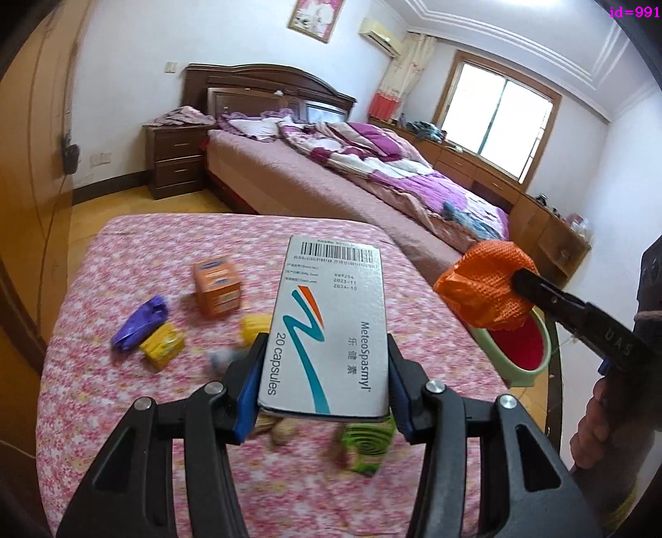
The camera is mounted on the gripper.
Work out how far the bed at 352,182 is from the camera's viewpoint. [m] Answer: 1.189 metres, roughly.
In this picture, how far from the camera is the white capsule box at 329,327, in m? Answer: 0.105 metres, roughly.
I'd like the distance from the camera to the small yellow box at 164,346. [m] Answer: Close to 0.195 metres.
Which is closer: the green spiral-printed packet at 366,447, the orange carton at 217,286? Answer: The nearer one is the green spiral-printed packet.
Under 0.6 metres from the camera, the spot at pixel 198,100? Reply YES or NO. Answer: NO.
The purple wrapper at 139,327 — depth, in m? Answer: The purple wrapper at 139,327 sits about 0.194 metres away.
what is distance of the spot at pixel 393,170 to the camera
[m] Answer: I'd estimate 1.513 metres.
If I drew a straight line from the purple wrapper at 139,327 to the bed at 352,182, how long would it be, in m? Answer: Looks like 1.153 metres.
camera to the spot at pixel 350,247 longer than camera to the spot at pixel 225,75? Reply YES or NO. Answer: NO.
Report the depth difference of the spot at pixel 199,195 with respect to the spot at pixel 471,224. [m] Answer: I'd say 0.784 metres.
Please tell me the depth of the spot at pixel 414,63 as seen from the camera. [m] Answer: 2.544 metres, roughly.
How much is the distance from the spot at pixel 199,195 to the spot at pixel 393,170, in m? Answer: Estimated: 1.369 metres.
